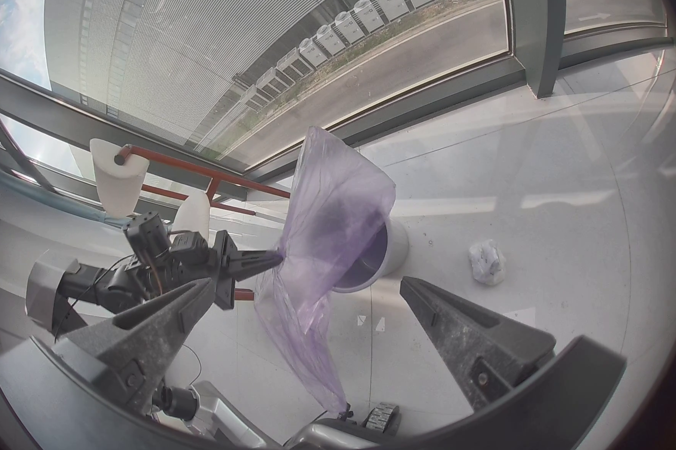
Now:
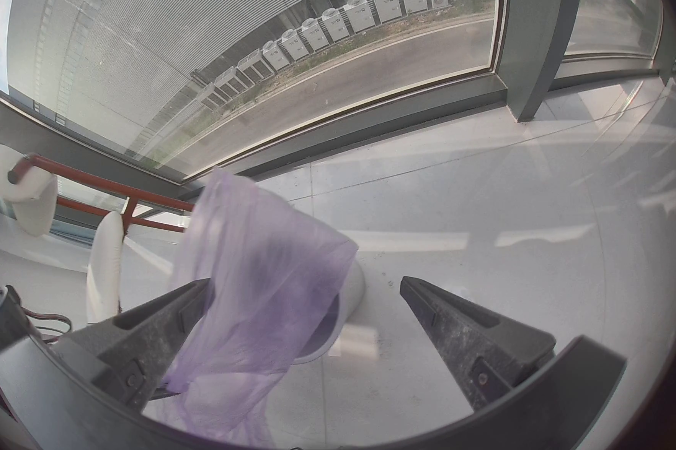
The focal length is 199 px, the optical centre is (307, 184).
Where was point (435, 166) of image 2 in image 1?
[465, 141]
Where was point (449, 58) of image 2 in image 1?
[469, 46]
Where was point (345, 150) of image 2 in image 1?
[388, 133]
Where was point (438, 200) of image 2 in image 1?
[469, 170]
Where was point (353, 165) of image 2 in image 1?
[395, 145]
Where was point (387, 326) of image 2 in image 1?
[428, 281]
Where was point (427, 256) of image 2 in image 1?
[461, 218]
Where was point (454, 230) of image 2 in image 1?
[483, 195]
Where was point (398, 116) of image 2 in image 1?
[430, 100]
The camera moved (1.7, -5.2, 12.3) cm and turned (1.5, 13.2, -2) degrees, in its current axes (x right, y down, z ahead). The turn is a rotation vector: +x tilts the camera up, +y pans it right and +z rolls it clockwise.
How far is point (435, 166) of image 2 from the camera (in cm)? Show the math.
Match in image 1: (465, 141)
Lens distortion: too large to triangulate
Depth ≈ 46.2 cm
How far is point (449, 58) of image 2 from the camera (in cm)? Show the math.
Match in image 1: (469, 46)
Lens distortion: too large to triangulate
Depth ≈ 38.9 cm
